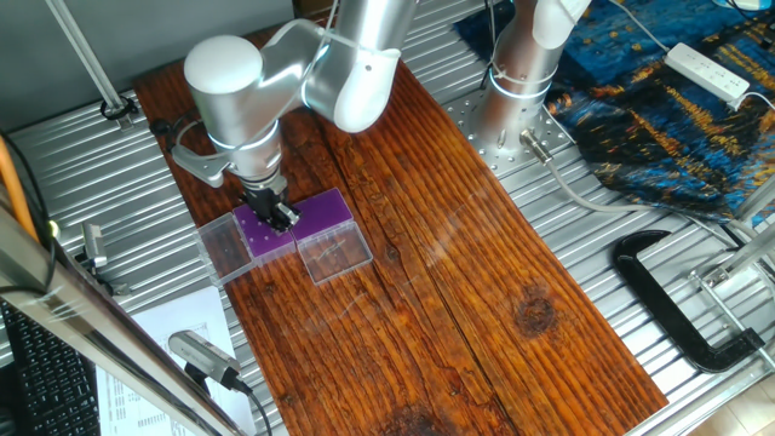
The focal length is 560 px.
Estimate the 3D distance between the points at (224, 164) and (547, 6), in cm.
57.1
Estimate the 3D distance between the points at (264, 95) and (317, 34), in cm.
11.3
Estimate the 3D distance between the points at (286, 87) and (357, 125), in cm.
10.5
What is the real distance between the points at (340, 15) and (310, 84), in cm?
9.5
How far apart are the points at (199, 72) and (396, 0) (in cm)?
24.8
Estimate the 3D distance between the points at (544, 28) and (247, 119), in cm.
53.3
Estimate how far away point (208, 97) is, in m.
0.689
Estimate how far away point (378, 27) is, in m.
0.678
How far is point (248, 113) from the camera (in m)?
0.725
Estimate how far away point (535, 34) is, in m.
0.968
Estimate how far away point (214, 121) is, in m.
0.730
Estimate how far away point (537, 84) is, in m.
1.079
